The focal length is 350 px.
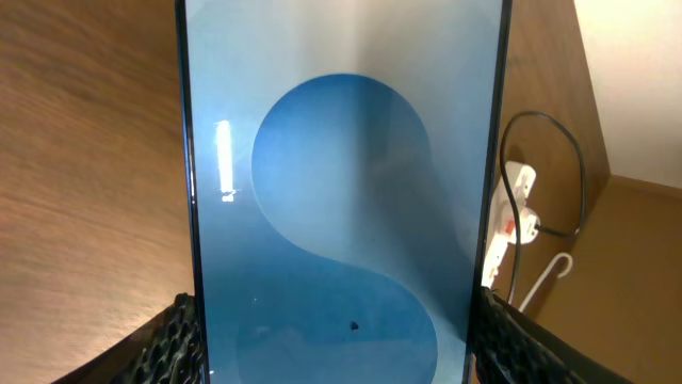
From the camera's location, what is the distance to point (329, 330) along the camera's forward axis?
9.2 cm

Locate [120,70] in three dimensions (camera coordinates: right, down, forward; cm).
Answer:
(-12.2, -6.7, 18.9)

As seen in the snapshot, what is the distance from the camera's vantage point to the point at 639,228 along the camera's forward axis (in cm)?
74.6

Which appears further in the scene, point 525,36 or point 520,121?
point 520,121

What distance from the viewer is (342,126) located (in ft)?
0.271

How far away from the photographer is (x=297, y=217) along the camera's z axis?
3.36 inches

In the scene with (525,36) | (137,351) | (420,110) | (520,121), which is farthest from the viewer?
(520,121)

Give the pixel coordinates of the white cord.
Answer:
[538, 283]

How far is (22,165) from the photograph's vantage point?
17.6cm

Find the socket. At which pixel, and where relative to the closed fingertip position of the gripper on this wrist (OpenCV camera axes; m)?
[512,213], offset (0.227, -0.006, 0.361)

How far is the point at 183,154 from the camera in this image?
223 mm

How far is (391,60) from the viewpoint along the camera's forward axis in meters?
0.081

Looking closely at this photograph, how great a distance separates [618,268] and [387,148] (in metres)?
0.900

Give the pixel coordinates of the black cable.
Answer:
(582, 170)

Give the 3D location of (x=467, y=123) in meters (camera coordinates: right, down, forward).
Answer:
(0.031, -0.017, 0.085)

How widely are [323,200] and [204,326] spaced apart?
0.151 feet

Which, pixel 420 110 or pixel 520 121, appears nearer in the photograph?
pixel 420 110

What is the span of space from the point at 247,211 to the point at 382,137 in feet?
0.122

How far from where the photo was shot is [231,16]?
0.075m

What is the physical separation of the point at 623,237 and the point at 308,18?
93.9cm
